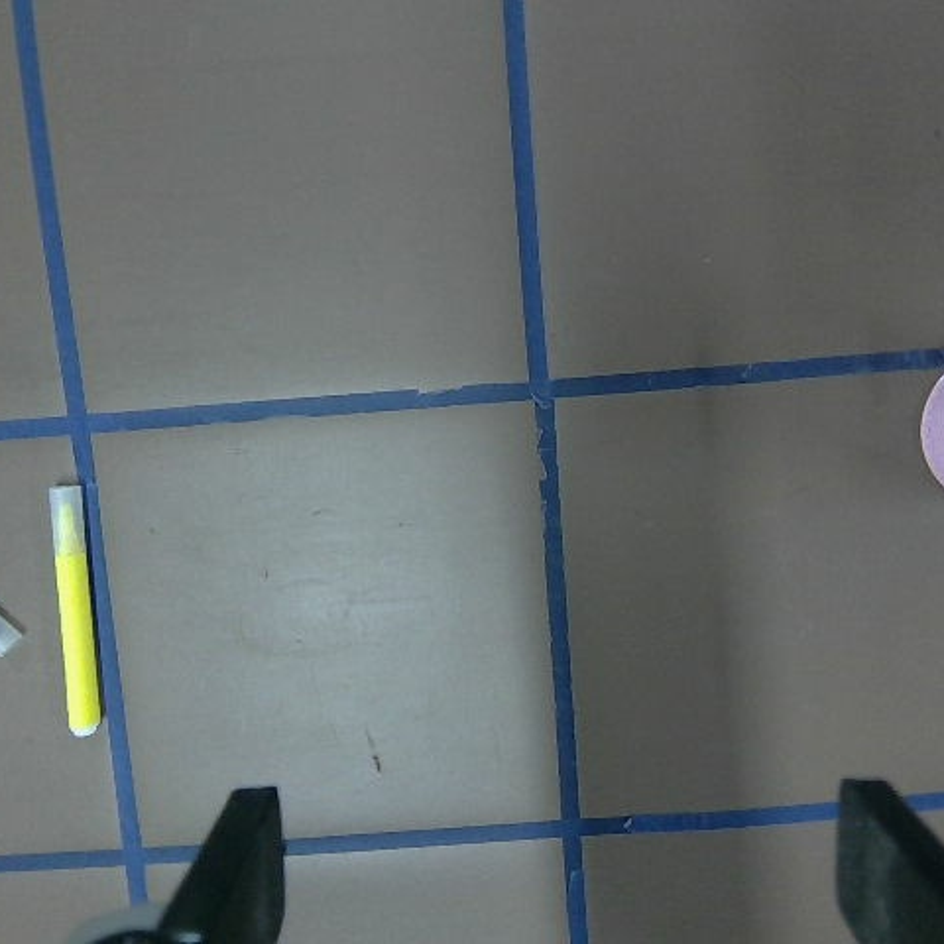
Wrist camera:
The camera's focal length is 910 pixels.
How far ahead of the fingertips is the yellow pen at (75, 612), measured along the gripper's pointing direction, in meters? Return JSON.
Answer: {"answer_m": 0.310}
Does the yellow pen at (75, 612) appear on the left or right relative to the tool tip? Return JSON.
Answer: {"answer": "left"}
